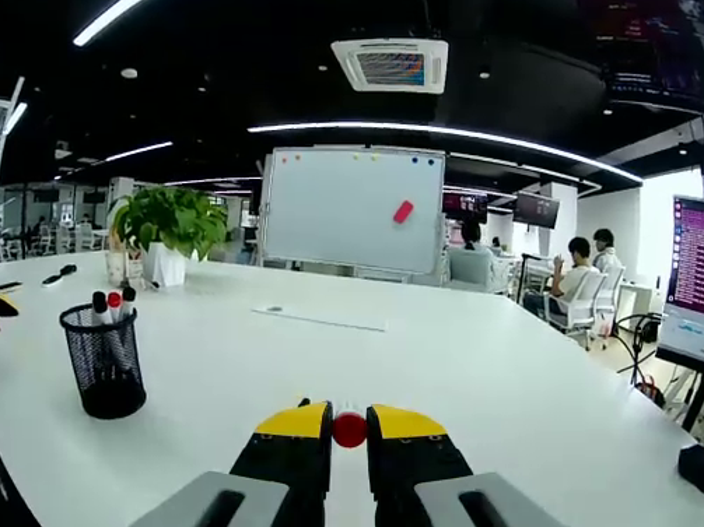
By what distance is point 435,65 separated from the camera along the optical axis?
6.782 ft

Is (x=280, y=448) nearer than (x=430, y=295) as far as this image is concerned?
Yes

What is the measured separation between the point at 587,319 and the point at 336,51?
342.0 centimetres

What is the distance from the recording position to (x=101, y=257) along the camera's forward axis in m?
1.12

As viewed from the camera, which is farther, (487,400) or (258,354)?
(258,354)

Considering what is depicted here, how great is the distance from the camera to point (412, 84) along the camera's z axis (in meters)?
2.48

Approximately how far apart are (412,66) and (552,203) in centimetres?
221.8

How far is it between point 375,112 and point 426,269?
3038mm

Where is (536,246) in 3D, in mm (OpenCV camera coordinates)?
(2397, -233, 3285)

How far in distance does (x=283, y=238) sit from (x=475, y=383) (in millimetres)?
1304

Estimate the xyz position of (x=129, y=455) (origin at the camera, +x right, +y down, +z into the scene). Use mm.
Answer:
(-181, 157, 150)

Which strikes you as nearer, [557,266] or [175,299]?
[175,299]

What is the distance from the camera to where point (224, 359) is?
0.37 metres

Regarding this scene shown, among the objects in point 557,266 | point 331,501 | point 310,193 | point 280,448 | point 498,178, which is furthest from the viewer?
point 498,178

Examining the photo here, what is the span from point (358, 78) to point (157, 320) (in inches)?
110.57

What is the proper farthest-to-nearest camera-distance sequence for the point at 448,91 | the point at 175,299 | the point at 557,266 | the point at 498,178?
1. the point at 498,178
2. the point at 448,91
3. the point at 557,266
4. the point at 175,299

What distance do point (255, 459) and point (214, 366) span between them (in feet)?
1.08

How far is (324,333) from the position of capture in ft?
1.72

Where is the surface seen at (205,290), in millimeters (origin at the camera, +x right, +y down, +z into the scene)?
(-406, 72, 744)

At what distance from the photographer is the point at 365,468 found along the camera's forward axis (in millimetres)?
197

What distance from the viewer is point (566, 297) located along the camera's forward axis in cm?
221.8

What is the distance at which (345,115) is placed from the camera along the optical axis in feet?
12.30

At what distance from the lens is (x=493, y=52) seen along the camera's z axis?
6.428 ft
